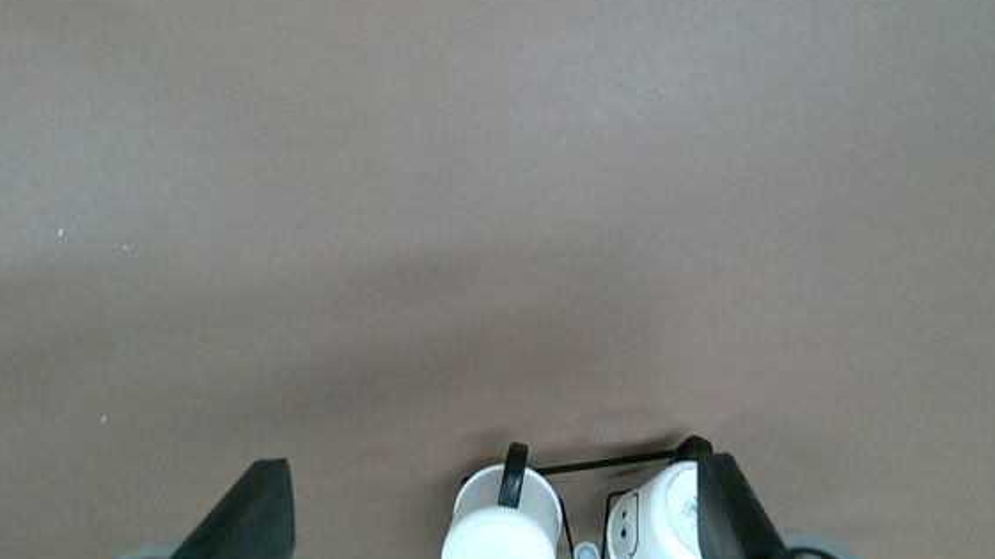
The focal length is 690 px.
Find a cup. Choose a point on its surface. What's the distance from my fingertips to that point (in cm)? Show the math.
Where the fingertips would meet: at (496, 467), depth ≈ 16.4 cm
Cup: at (499, 547), depth ≈ 50.1 cm
Forward = object depth - fingertip depth = 50.1 - 16.4 = 33.7 cm
Right of the fingertips ≈ -2.0 cm
Down from the fingertips ≈ 18.2 cm
Total distance = √(forward² + right² + down²) = √(33.7² + (-2.0)² + 18.2²) = 38.4 cm
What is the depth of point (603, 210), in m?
0.629
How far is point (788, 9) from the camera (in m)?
0.605
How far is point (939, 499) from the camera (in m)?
0.650
